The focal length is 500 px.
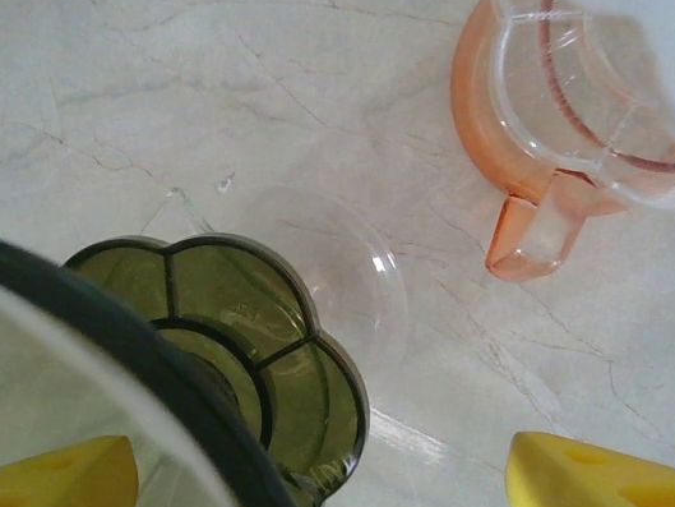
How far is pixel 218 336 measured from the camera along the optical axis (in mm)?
124

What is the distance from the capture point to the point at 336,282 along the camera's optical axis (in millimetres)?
236

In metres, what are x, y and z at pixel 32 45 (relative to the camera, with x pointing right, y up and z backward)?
(-0.151, 0.103, -0.242)

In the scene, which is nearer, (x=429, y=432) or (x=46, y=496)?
(x=46, y=496)

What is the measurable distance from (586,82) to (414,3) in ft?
0.378

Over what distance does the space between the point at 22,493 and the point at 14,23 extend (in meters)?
0.256

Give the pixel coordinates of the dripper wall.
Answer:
(229, 424)

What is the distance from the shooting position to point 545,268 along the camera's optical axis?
0.514 feet

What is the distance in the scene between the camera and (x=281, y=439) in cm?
12.6

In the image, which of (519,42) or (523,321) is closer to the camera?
(519,42)

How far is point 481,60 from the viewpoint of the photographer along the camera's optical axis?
8.00 inches

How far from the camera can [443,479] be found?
24.1 cm

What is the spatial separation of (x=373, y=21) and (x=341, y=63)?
0.022m

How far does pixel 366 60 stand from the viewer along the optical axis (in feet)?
0.733

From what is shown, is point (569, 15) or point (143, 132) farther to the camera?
point (143, 132)

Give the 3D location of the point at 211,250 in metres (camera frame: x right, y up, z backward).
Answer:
(-0.031, 0.001, -0.122)

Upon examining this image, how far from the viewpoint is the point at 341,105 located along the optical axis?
8.93 inches

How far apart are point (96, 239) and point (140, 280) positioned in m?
0.143
